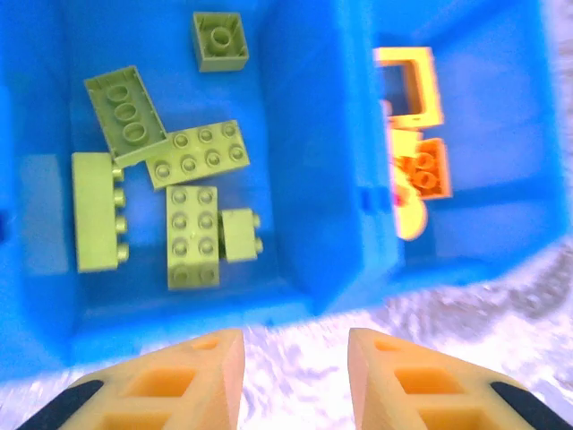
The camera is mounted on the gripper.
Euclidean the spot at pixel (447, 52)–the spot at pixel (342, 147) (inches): 7.4
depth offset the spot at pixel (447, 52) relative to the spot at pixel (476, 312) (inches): -2.0
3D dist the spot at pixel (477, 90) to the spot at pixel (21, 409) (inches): 14.5
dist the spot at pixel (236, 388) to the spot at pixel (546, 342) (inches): 16.4
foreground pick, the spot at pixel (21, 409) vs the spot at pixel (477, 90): spot at pixel (21, 409)
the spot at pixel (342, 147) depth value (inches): 6.7
